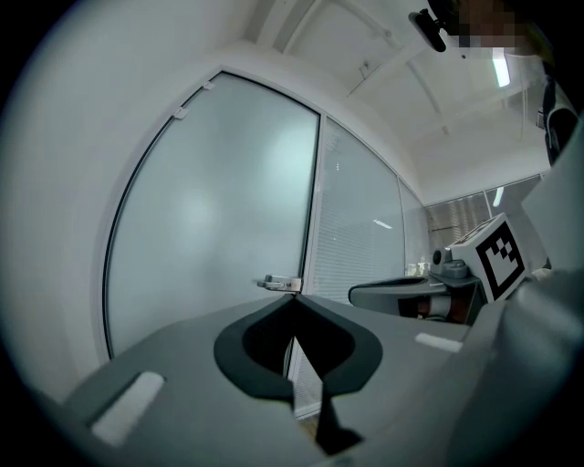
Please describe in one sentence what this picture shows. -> A fisheye view from a gripper-mounted camera shows dark gripper jaws in front of a frosted glass door in a white room, with a black-and-white square marker on the right.
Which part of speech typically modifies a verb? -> An adverb
Which is nearer to the camera, would you say: the point at (203,128) or the point at (415,209)? -> point at (203,128)
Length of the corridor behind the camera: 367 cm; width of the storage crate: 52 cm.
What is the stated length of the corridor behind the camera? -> 367 cm
What's the depth to the point at (259,285)? In cm, please. -> 56.6
Please tell me the depth of the point at (272,242) as seen from the camera. In cm, please. -> 62.0
Need depth of the point at (280,285) from the camera. In cm, please. -> 59.4
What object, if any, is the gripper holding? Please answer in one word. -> Nothing
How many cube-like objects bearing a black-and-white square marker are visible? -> There is one such object visible.
